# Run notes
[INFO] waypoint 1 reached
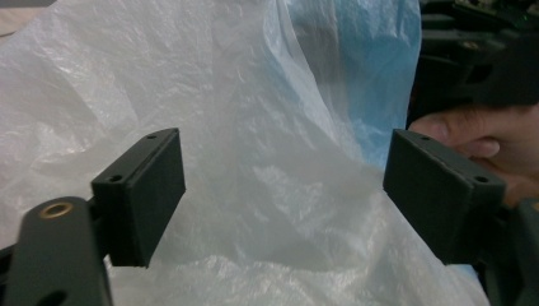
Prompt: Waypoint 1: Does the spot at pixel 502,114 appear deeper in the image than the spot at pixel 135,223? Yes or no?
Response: yes

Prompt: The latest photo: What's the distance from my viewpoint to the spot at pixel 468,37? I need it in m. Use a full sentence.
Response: Along the camera's viewing axis, the spot at pixel 468,37 is 0.111 m out.

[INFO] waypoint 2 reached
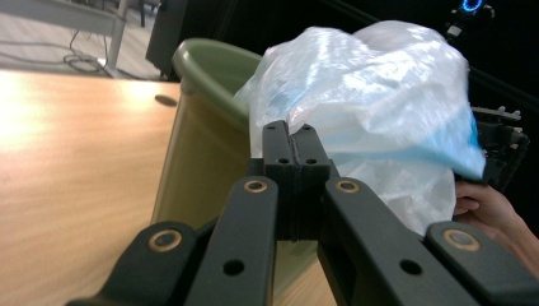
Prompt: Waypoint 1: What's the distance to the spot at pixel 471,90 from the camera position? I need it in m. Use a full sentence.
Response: The spot at pixel 471,90 has a depth from the camera of 0.115 m.

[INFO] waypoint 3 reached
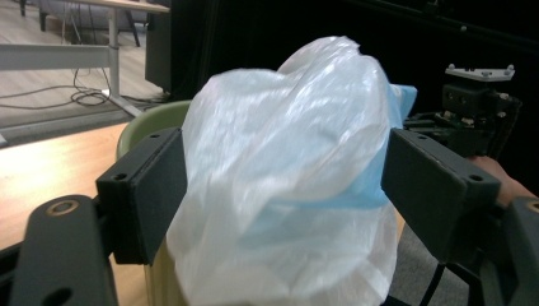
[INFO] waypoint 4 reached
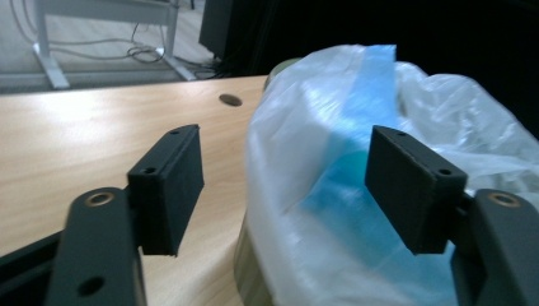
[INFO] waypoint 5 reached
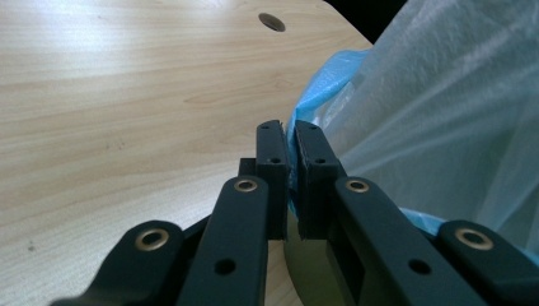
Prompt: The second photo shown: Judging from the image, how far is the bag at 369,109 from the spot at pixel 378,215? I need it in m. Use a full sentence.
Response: The actual distance between the bag at 369,109 and the spot at pixel 378,215 is close to 0.085 m.

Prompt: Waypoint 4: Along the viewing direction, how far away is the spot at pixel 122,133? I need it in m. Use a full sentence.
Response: The spot at pixel 122,133 appears at a camera distance of 0.388 m.

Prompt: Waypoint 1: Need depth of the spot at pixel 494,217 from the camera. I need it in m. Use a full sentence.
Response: Along the camera's viewing axis, the spot at pixel 494,217 is 0.070 m out.

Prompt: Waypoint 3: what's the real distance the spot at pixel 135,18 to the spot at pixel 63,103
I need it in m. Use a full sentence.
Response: Taking depth into account, the spot at pixel 135,18 and the spot at pixel 63,103 are 2.237 m apart.

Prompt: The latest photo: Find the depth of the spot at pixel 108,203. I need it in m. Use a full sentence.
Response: Looking through the camera, the spot at pixel 108,203 is about 0.185 m away.

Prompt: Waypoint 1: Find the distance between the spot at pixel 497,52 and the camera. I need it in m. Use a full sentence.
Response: The distance from the camera to the spot at pixel 497,52 is 0.104 m.

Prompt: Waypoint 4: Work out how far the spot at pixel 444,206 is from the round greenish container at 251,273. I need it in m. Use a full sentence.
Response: The estimated distance from the round greenish container at 251,273 to the spot at pixel 444,206 is 0.201 m.

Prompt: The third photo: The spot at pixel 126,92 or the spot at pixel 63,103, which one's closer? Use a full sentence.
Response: Between the spot at pixel 63,103 and the spot at pixel 126,92, the one that comes first in depth is the spot at pixel 63,103.

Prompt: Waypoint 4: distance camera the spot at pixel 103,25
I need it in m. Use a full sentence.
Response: The camera sees the spot at pixel 103,25 at a depth of 2.184 m.

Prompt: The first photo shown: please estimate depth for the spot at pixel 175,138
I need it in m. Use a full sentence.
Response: Relative to the camera, the spot at pixel 175,138 sits at a depth of 0.104 m.

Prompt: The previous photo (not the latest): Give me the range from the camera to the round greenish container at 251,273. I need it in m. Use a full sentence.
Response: The distance from the camera to the round greenish container at 251,273 is 0.241 m.

